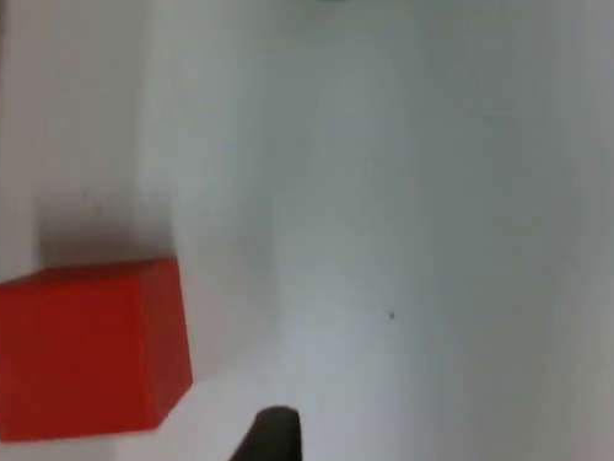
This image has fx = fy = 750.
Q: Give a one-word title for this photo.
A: Workspace
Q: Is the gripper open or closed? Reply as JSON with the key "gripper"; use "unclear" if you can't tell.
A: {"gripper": "unclear"}
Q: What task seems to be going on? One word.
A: Manipulation
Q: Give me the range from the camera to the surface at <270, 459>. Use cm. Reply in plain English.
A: The surface at <270, 459> appears at a camera distance of 9.7 cm.
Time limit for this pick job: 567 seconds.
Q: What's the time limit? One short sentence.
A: The time limit is 567 seconds.
